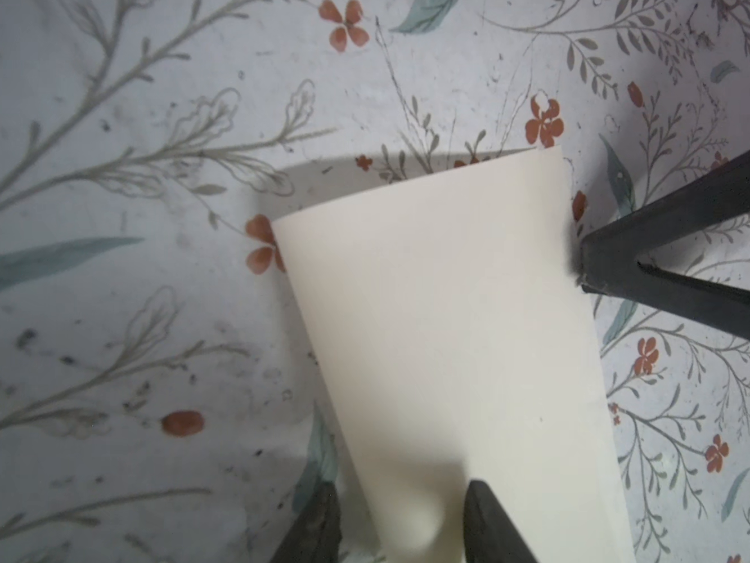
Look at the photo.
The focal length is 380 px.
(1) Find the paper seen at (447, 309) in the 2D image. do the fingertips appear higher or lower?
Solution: lower
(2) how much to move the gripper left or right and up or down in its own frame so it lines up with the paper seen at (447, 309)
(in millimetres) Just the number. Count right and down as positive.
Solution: [+13, -37]
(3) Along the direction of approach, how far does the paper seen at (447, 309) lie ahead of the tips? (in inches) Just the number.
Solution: 1.0
